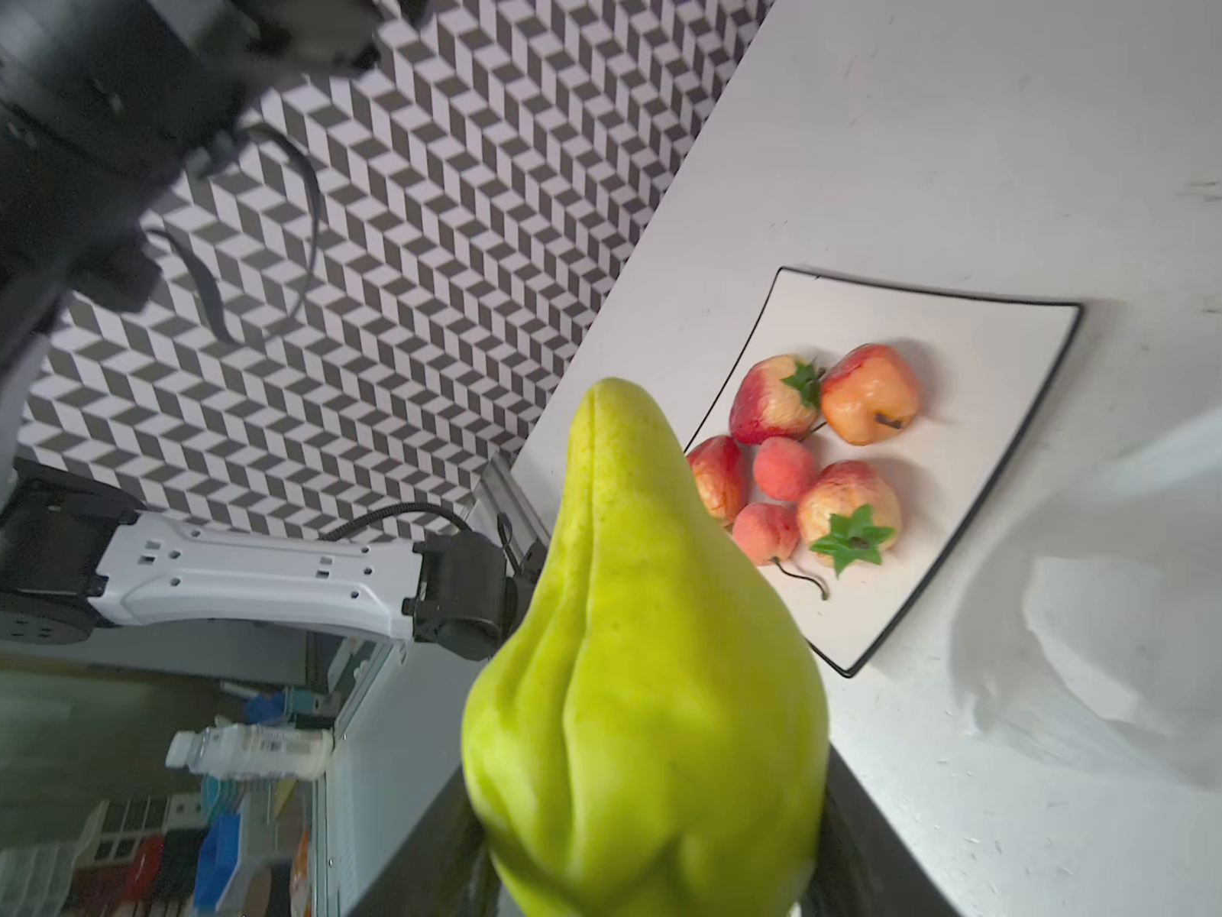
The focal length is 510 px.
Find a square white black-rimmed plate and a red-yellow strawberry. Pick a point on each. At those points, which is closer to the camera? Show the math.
Square white black-rimmed plate: at (984, 348), depth: about 29.3 cm
Red-yellow strawberry: at (775, 406), depth: about 35.5 cm
Compare the depths: 29.3 < 35.5
Closer to the camera: square white black-rimmed plate
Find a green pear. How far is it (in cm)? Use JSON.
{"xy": [648, 714], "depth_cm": 6.4}
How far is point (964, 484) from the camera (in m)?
0.278
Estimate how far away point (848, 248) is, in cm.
38.3
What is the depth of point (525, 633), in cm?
7.7
